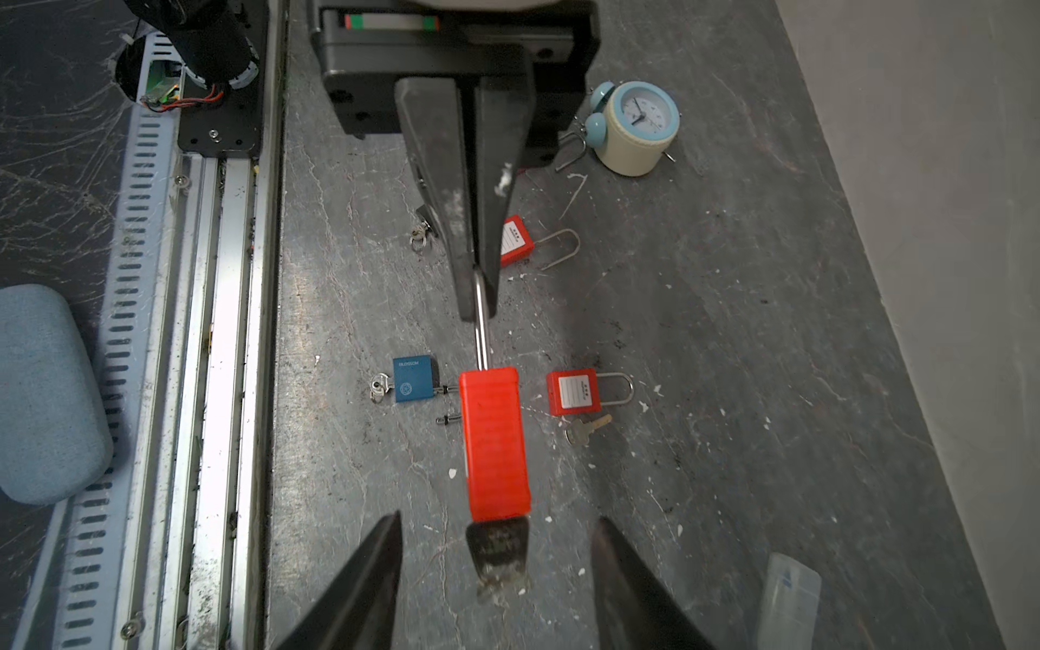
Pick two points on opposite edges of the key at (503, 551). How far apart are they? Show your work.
Real size ≈ 2.0 cm
Edges: (470, 555), (527, 549)
Size in pixels = sqrt((527 - 470)^2 + (555 - 549)^2) = 57 px
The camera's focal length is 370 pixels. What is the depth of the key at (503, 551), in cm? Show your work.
Distance from the camera = focal length * real size / size in pixels = 370 * 2.0 / 57 = 13.0 cm
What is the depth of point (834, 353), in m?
0.430
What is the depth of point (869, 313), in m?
0.452
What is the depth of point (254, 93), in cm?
38.0
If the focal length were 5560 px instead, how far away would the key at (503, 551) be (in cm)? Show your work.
Distance from the camera = focal length * real size / size in pixels = 5560 * 2.0 / 57 = 195.1 cm
